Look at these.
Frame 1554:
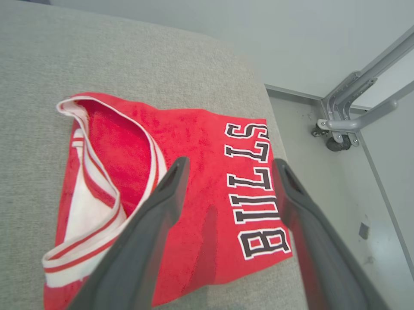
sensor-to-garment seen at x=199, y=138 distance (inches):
8
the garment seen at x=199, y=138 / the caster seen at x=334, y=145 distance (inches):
27
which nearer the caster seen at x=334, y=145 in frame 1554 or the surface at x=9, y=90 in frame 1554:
surface at x=9, y=90 in frame 1554
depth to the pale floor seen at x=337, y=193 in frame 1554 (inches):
25
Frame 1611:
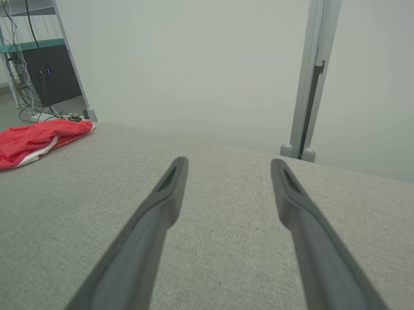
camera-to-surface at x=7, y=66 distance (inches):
72
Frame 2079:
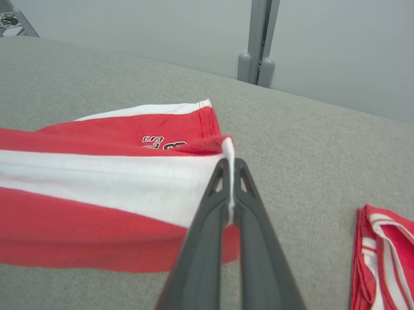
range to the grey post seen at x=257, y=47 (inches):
22
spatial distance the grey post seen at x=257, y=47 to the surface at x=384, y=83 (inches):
14
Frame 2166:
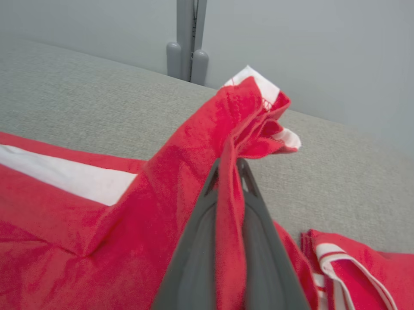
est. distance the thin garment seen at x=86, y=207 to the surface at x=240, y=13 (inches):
18
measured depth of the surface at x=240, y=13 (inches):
17
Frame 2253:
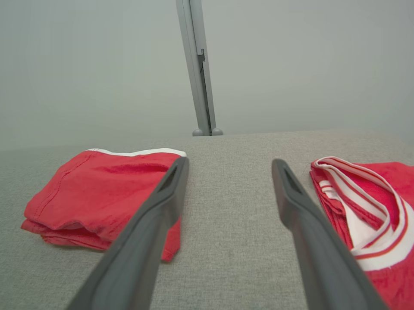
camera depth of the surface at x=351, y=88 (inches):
23
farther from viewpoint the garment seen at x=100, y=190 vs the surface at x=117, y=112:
surface at x=117, y=112
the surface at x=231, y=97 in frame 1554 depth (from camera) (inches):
11
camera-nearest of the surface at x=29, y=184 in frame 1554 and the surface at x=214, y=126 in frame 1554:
surface at x=29, y=184 in frame 1554
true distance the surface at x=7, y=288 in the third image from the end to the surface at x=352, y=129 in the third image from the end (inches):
18
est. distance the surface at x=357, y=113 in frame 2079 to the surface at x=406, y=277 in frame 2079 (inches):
10
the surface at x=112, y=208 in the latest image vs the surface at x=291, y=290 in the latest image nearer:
surface at x=291, y=290 in the latest image
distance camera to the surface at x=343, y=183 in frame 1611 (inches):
12
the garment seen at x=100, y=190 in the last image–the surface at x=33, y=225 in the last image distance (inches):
3
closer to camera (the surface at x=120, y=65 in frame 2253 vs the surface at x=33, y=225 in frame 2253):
surface at x=33, y=225 in frame 2253
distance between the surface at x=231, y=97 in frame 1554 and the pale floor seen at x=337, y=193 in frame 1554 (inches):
22
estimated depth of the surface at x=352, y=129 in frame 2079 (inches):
12
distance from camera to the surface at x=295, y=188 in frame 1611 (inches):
3
